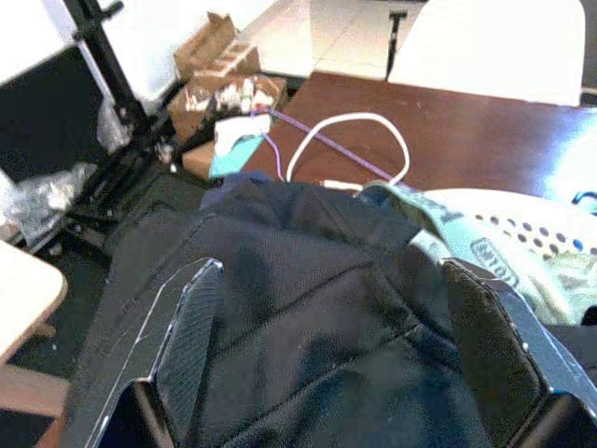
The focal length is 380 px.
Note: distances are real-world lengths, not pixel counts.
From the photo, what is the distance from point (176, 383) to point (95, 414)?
0.016 metres

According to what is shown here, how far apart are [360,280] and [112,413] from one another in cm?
10.4

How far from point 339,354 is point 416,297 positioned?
3.5 cm

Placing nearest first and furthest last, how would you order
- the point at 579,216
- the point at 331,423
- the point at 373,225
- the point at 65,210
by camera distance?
the point at 331,423, the point at 373,225, the point at 579,216, the point at 65,210

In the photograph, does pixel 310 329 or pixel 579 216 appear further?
pixel 579 216

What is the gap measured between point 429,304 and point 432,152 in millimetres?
404

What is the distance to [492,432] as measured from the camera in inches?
3.12

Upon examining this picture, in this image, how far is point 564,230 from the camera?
0.327m

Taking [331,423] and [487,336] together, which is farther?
[331,423]

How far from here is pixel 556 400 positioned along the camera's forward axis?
6.5 centimetres

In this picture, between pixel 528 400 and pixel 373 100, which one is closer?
pixel 528 400

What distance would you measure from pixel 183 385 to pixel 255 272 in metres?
0.078

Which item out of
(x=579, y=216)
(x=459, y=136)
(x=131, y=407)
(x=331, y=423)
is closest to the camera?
(x=131, y=407)

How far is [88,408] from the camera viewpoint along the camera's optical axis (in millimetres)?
62

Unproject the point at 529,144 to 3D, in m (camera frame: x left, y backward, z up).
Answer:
(-0.306, -0.507, 0.108)

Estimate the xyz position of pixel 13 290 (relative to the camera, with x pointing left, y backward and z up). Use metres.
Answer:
(0.309, -0.404, -0.071)

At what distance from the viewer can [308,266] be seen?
0.154 metres

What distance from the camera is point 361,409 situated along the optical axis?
4.99 inches

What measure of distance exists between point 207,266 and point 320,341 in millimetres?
58

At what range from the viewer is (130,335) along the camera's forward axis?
75 mm

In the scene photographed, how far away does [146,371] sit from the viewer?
0.219ft

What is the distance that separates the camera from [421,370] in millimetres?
136

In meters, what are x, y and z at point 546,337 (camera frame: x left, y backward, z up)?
(-0.048, -0.075, -0.022)
